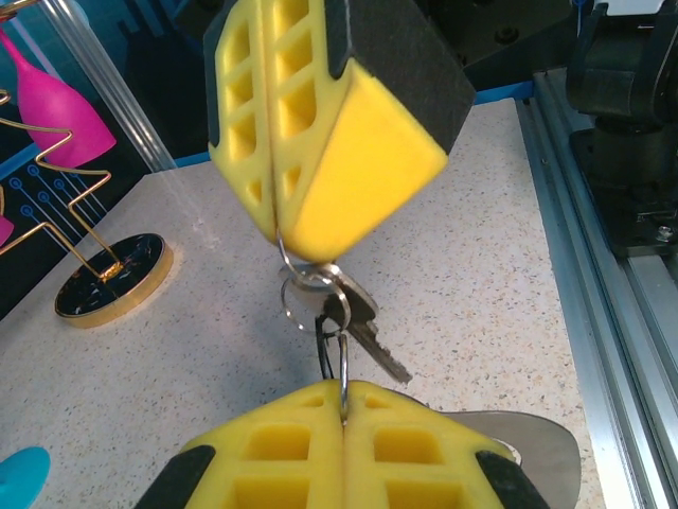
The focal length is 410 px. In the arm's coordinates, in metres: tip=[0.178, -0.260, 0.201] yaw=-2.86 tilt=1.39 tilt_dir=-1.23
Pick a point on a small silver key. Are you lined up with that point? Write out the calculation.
Small silver key: at (319, 299)
Where the gripper would land if it went straight down: below the image
Offset right in the image ≈ 0.001 m
Offset up in the image ≈ 0.011 m
Image right, in the arm's axes = (cos(yaw), sin(yaw)) = (cos(-2.86), sin(-2.86)) = (-0.961, -0.278)
Image up, in the arm's axes = (-sin(yaw), cos(yaw)) = (0.278, -0.961)
Move = offset right × image right + offset up × image up = 0.001 × (-0.961, -0.278) + 0.011 × (0.278, -0.961) = (0.002, -0.011) m
Goal = tip + move = (0.178, -0.260) + (0.002, -0.011) = (0.180, -0.271) m
Distance to move = √(0.002² + (-0.011)²) = 0.011 m
Lined up (within 0.02 m)? 0.011 < 0.02, so yes
